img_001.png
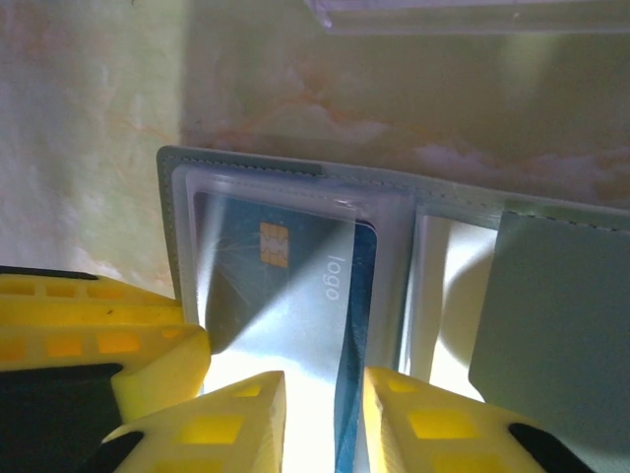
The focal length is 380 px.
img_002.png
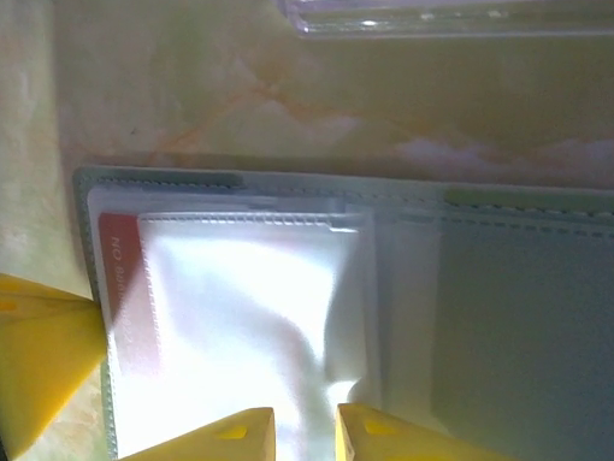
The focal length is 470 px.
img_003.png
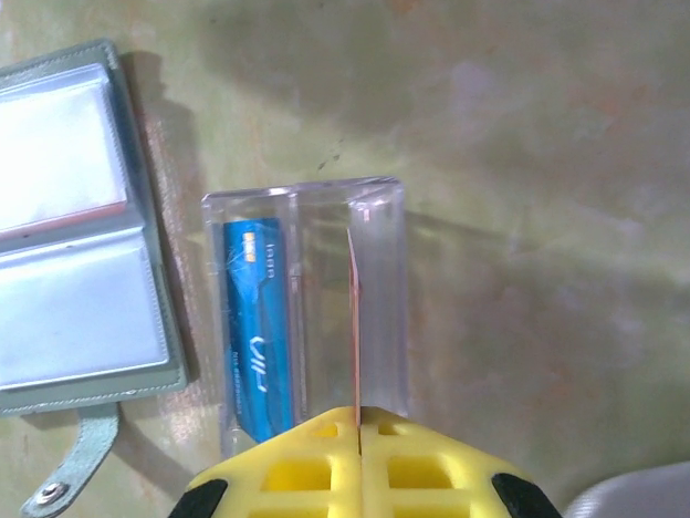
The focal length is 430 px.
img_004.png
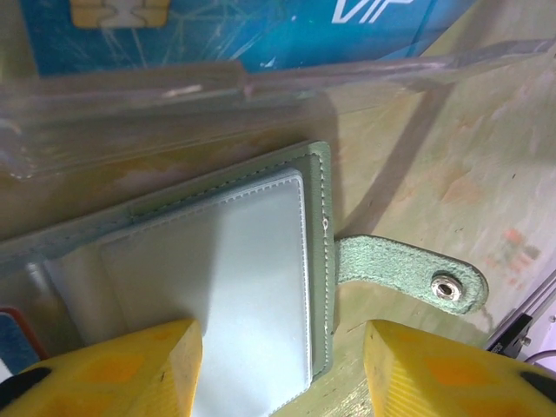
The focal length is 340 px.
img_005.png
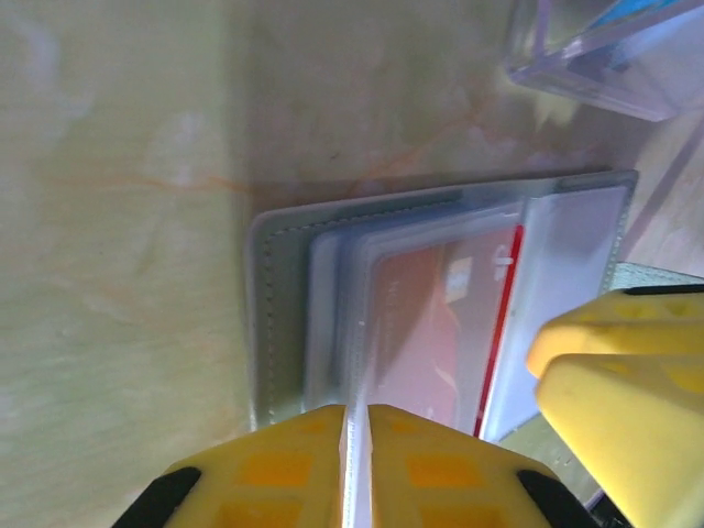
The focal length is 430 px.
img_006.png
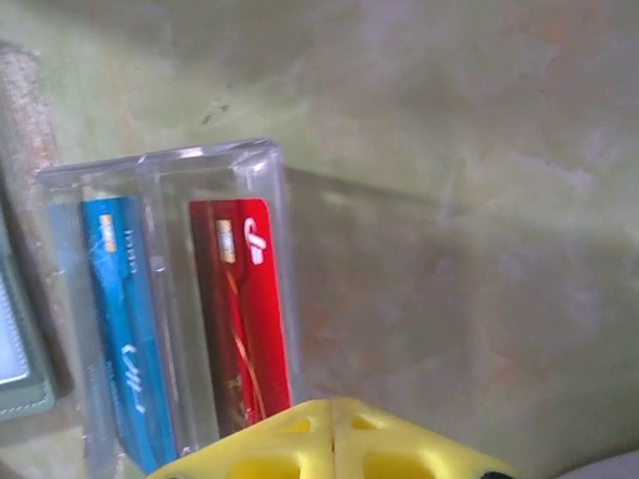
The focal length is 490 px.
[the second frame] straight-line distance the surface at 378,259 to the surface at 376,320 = 0.012 m
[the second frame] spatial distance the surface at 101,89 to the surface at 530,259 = 0.107 m
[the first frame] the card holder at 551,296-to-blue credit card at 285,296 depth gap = 0.027 m
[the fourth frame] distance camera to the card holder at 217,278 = 0.089 m
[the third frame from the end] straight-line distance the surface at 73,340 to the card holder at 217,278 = 0.034 m
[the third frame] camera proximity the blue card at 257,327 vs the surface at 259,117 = the blue card at 257,327
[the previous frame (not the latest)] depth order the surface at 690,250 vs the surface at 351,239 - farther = the surface at 690,250
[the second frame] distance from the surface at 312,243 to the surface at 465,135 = 0.034 m
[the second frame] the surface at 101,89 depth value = 0.120 m
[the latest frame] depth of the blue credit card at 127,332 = 0.152 m
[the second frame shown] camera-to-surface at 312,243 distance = 0.092 m
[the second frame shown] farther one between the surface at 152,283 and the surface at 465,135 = the surface at 152,283
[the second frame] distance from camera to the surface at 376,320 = 0.091 m
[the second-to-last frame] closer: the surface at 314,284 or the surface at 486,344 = the surface at 314,284
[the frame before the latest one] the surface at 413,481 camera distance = 0.062 m
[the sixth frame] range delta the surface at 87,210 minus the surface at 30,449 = -0.032 m
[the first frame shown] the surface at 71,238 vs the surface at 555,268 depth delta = 0.109 m
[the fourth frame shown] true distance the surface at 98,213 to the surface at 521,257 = 0.357 m
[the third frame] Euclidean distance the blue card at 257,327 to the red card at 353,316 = 0.041 m
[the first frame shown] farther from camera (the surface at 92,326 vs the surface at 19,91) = the surface at 19,91
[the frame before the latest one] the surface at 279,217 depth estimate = 0.083 m
